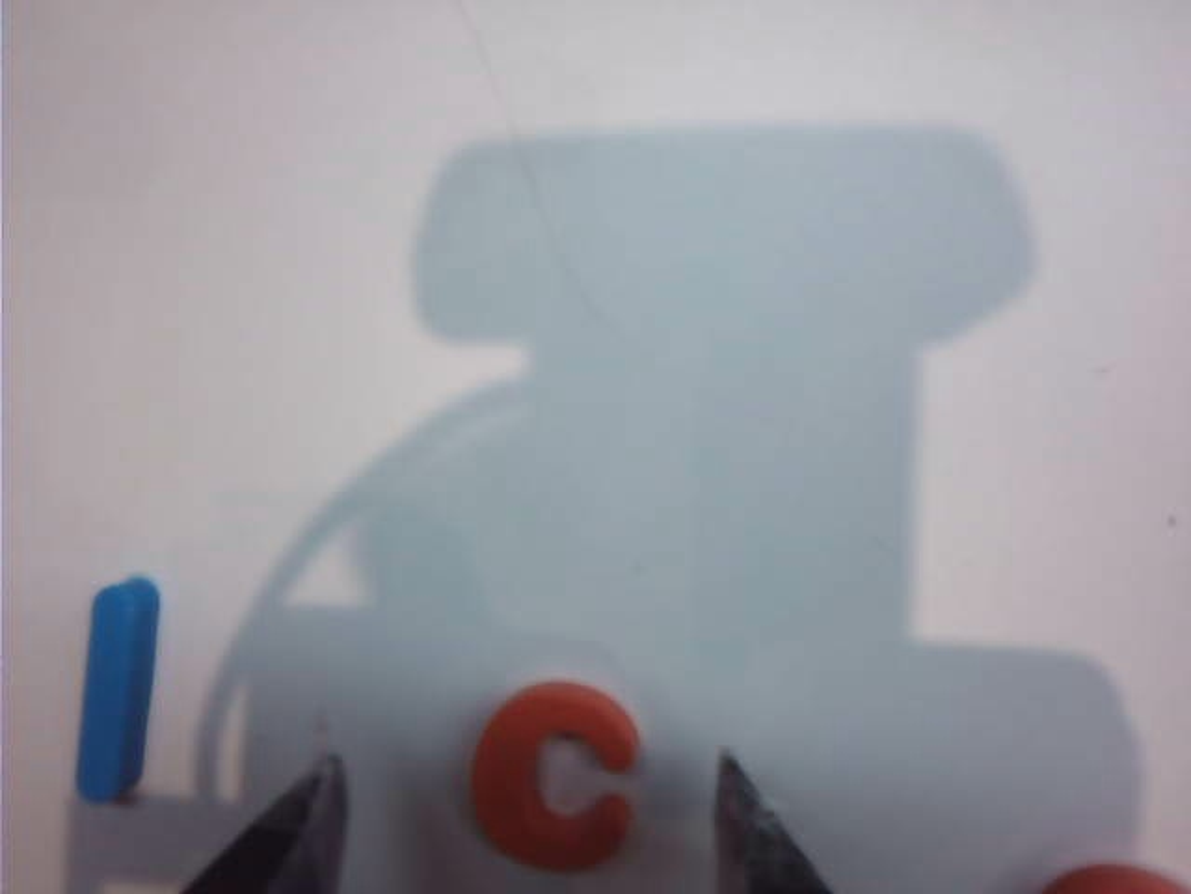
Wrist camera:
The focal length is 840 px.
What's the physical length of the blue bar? 3.0 cm
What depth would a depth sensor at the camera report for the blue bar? 11.9 cm
